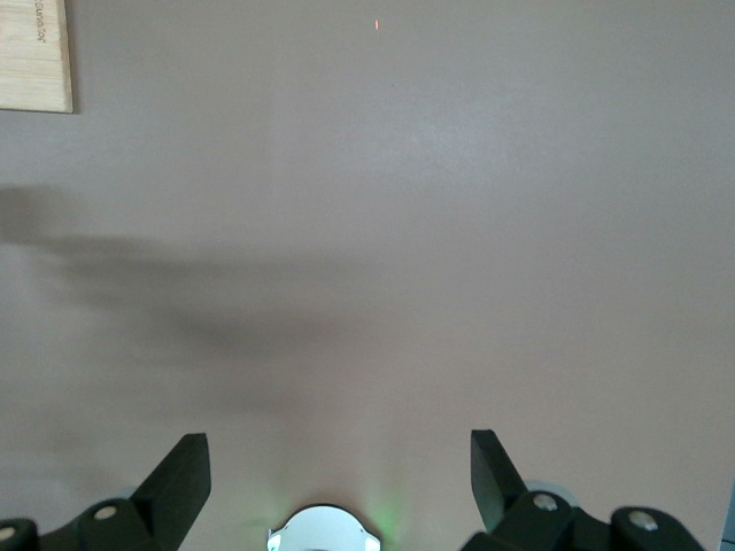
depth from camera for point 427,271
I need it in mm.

~661 mm.

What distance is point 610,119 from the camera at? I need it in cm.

~61.3 cm.

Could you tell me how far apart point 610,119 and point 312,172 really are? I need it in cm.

~42.2 cm.

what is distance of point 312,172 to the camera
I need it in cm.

~63.3 cm.

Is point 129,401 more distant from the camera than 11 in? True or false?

True.

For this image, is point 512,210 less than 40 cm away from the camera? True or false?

False.

